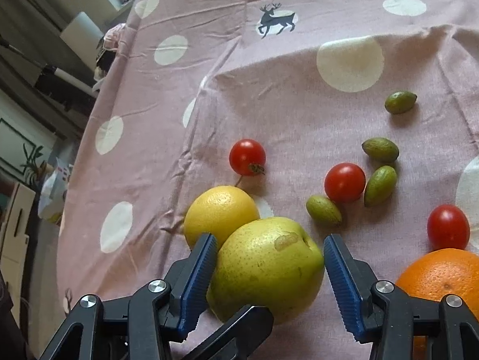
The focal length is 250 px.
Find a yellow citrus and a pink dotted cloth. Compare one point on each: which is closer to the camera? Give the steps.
Yellow citrus: at (220, 214), depth: about 15.5 cm
Pink dotted cloth: at (313, 20), depth: about 30.3 cm
Compare the depths: 15.5 < 30.3
Closer: yellow citrus
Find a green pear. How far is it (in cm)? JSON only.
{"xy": [269, 268], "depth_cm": 9.8}
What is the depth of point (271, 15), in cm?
34.3
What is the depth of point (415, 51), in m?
0.19
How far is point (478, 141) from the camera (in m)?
0.13
